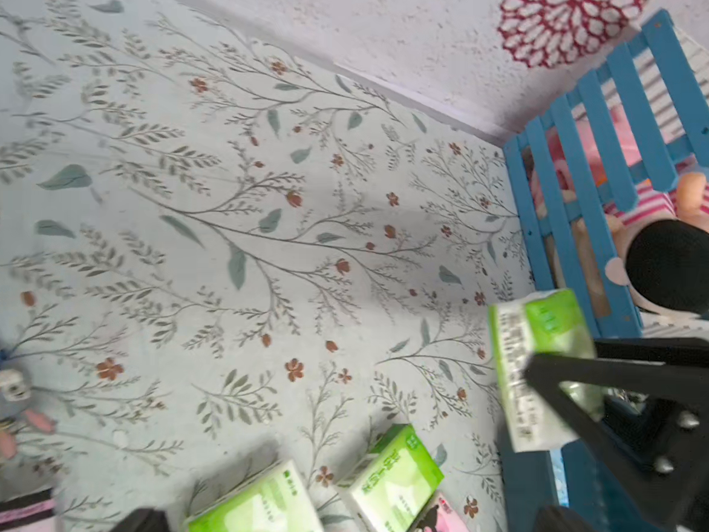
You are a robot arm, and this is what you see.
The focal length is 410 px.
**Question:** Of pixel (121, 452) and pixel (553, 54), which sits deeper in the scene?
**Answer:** Pixel (553, 54)

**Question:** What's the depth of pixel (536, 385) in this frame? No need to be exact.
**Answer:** About 20 cm

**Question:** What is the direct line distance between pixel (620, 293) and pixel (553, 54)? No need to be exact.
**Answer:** About 31 cm

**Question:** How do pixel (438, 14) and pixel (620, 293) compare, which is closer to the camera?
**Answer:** Pixel (620, 293)

